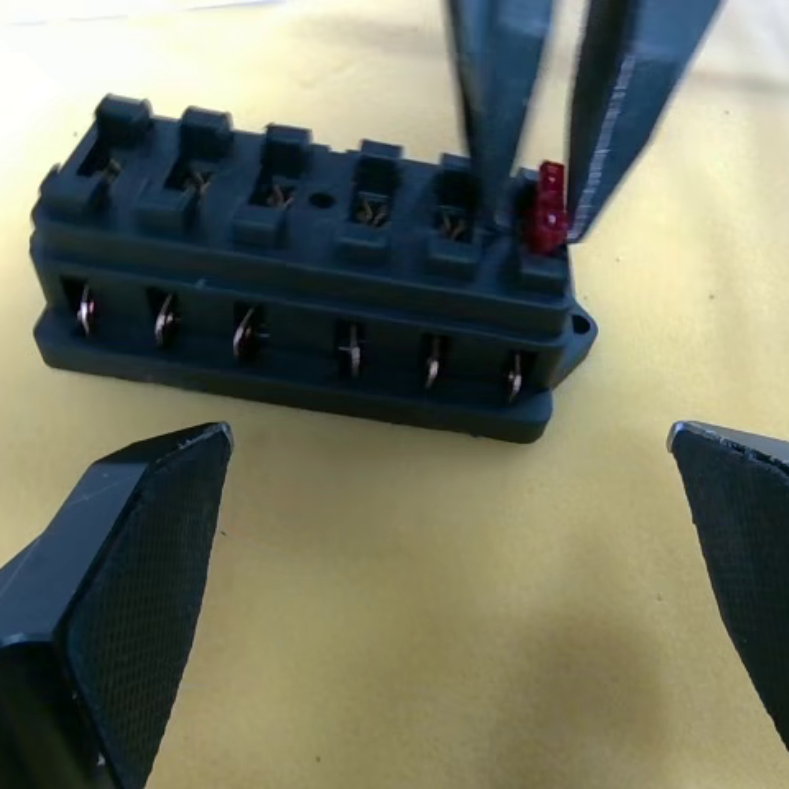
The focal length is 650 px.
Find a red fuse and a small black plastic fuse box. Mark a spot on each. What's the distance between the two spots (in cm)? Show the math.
Red fuse: at (546, 226), depth ≈ 10.7 cm
Small black plastic fuse box: at (268, 267), depth ≈ 10.9 cm
Gap in the image plane ≈ 4.7 cm
Depth gap = 10.9 − 10.7 = 0.2 cm
Distance = √(gap in the image plane² + depth gap²) = √(4.7² + 0.2²) = 4.7 cm
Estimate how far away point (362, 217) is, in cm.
11.8
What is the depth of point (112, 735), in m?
0.063
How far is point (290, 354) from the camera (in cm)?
12.2
